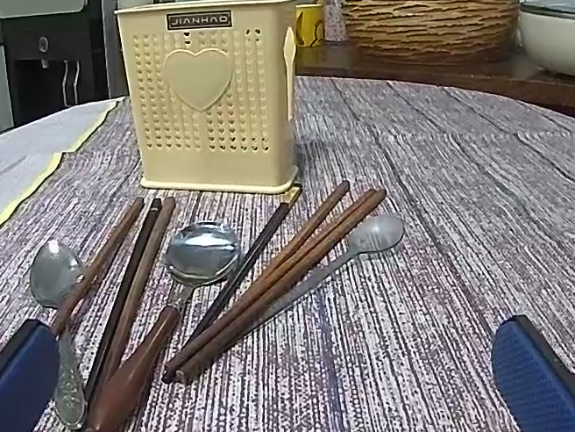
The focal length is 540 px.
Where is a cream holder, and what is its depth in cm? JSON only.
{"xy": [211, 94], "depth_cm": 41.7}
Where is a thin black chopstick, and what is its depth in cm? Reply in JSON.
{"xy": [252, 260], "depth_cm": 33.1}
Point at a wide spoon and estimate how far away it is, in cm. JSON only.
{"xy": [200, 253], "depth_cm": 31.1}
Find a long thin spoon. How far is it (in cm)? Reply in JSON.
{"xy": [351, 253], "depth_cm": 33.4}
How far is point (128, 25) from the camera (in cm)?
41.0
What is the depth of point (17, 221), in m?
0.40
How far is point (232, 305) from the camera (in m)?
0.29
